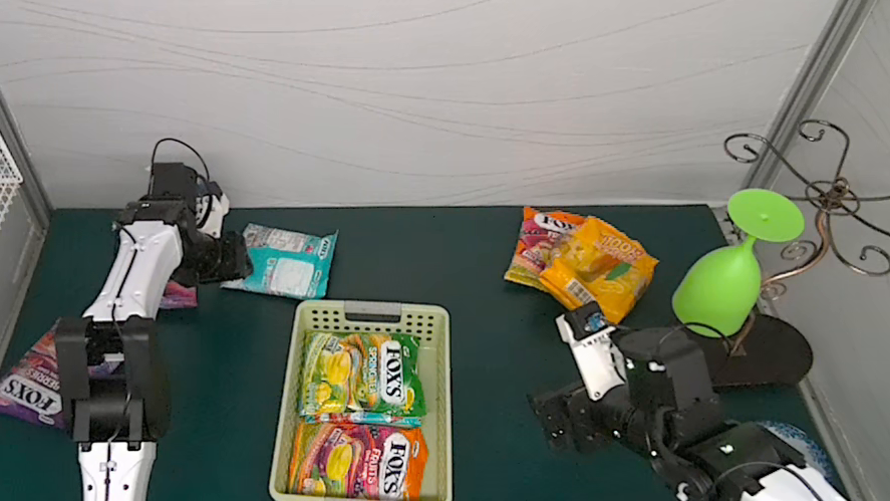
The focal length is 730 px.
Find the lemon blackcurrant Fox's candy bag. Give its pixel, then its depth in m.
(375, 461), 0.930 m
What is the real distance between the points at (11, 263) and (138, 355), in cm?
64.4
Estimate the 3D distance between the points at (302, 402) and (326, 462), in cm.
9.0
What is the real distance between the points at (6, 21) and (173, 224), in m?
0.416
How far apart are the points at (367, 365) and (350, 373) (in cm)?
2.9
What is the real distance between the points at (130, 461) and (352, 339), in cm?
39.6
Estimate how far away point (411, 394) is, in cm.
97.6
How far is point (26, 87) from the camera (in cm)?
108.3
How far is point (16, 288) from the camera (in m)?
1.192
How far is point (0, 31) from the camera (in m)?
1.009
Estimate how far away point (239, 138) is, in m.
1.183
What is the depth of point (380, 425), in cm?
96.9
